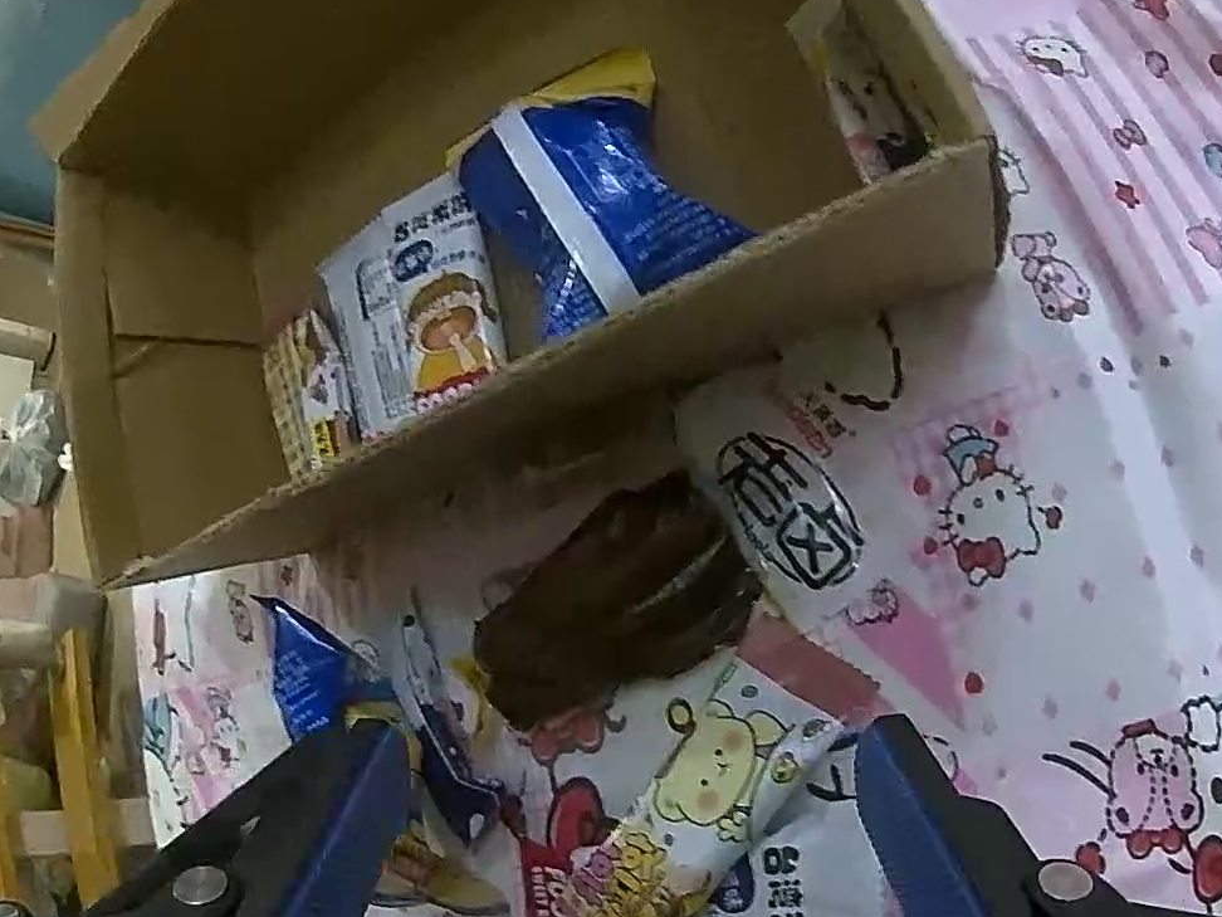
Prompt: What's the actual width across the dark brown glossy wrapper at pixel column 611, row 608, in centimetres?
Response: 4.5 centimetres

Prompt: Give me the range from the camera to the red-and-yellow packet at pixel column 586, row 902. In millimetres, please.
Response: 184 millimetres

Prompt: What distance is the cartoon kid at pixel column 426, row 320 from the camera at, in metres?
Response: 0.242 metres

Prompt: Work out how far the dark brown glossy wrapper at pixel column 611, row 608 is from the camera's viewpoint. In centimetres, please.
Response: 21.1 centimetres

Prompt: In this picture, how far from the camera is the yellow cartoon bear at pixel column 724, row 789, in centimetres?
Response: 17.5 centimetres

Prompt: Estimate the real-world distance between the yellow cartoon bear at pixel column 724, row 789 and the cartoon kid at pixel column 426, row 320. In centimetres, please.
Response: 17.1 centimetres

